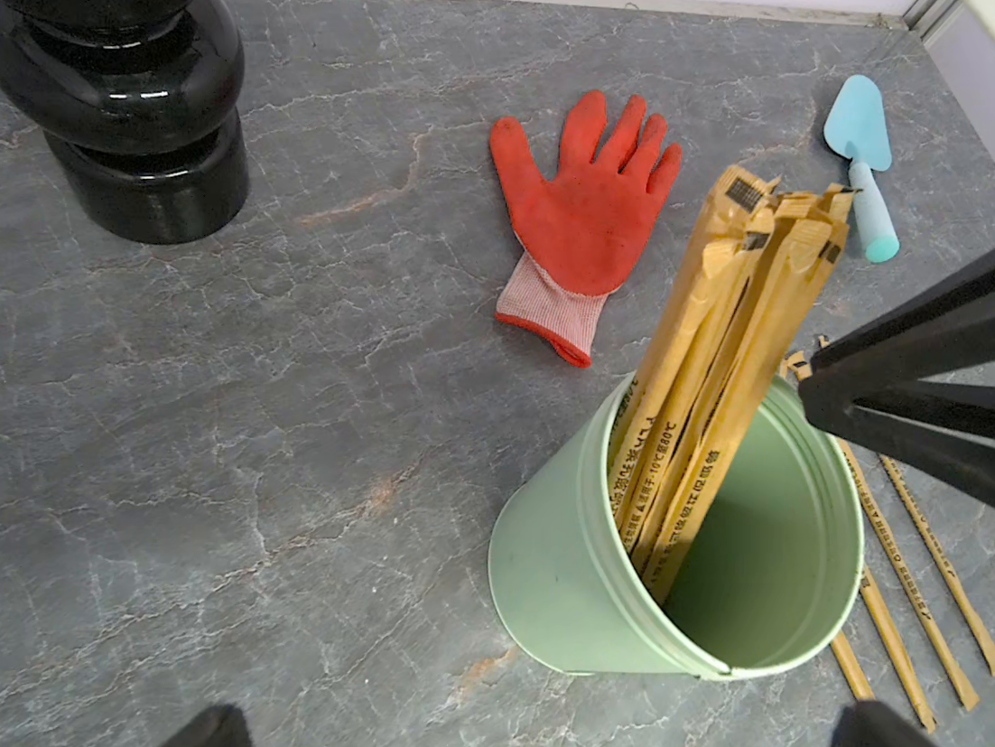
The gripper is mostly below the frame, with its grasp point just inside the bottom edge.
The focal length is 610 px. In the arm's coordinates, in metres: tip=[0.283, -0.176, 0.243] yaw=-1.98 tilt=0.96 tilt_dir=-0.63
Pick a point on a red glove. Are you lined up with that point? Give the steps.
Red glove: at (581, 208)
Where the gripper would land if lowered straight down: (386, 722)
Offset right in the picture ~ 0.101 m
Offset up in the picture ~ 0.304 m
Picture right, in the arm's axes = (cos(yaw), sin(yaw)) = (cos(-1.98), sin(-1.98)) = (-0.398, -0.917)
Picture up, in the arm's axes = (-sin(yaw), cos(yaw)) = (0.917, -0.398)
Move = offset right * picture right + offset up * picture up = 0.101 * (-0.398, -0.917) + 0.304 * (0.917, -0.398) = (0.239, -0.214) m
New position = tip + move = (0.283, -0.176) + (0.239, -0.214) = (0.522, -0.390) m
Length of the move = sqrt(0.239**2 + (-0.214)**2) = 0.321 m
Lined up (within 0.02 m)? 0.321 >= 0.02, so no
